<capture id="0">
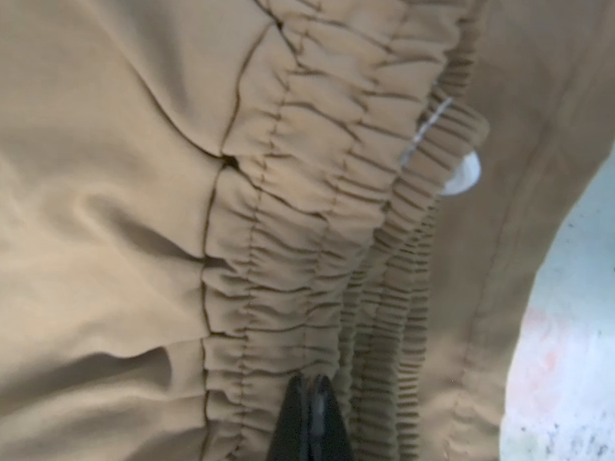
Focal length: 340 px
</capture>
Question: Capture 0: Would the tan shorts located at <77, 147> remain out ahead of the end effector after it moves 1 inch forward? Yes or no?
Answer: Yes

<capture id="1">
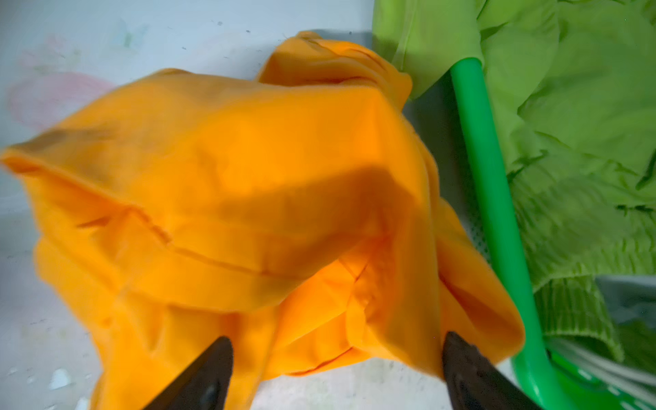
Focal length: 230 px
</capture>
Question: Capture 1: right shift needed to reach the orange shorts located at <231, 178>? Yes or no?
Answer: No

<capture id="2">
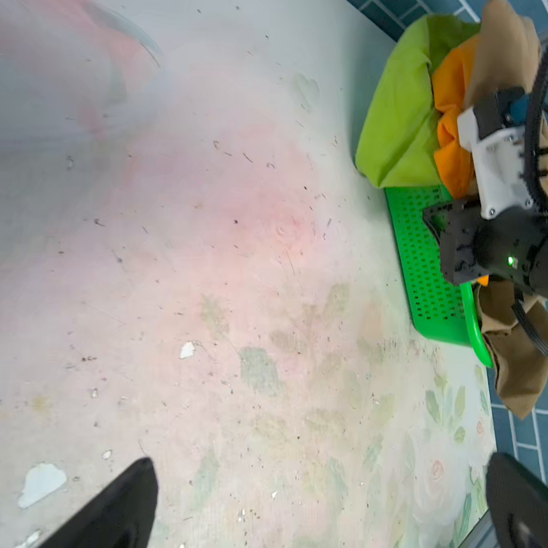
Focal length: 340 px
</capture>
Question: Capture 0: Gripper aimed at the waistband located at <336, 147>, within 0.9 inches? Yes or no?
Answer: No

